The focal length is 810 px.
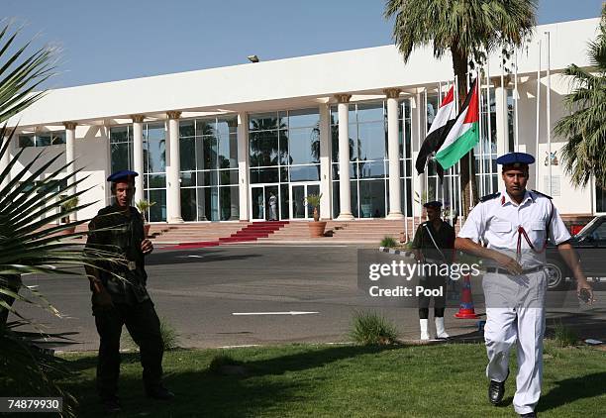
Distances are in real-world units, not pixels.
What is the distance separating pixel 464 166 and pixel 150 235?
24.1m

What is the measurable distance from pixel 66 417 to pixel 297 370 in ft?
9.85

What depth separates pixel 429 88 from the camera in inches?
1539

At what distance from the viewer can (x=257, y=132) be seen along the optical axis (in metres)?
46.8

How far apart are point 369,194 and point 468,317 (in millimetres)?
31507

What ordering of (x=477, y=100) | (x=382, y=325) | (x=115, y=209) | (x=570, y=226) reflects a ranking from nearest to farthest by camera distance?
(x=115, y=209), (x=382, y=325), (x=477, y=100), (x=570, y=226)

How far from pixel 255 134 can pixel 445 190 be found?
12.1 m

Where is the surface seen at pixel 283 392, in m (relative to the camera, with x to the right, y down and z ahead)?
(-0.15, 1.46, 6.43)

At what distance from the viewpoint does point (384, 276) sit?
382 inches

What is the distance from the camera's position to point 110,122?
166 ft

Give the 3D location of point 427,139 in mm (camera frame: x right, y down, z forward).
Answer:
(2199, -1235, 14305)

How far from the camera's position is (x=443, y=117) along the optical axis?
1456cm

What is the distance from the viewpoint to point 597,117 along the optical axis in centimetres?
2345

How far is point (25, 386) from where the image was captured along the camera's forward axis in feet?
13.9

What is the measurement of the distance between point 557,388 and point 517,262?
148 centimetres

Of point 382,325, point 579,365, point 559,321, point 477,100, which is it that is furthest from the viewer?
point 477,100

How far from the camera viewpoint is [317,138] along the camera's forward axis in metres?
44.6

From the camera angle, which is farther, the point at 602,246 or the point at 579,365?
the point at 602,246

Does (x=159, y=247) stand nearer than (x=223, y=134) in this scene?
Yes

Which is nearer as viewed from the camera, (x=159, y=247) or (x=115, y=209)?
(x=115, y=209)

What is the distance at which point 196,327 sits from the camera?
1148 centimetres

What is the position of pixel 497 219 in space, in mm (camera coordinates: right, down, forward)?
(1413, 76, 5871)

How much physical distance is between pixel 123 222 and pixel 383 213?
37064mm
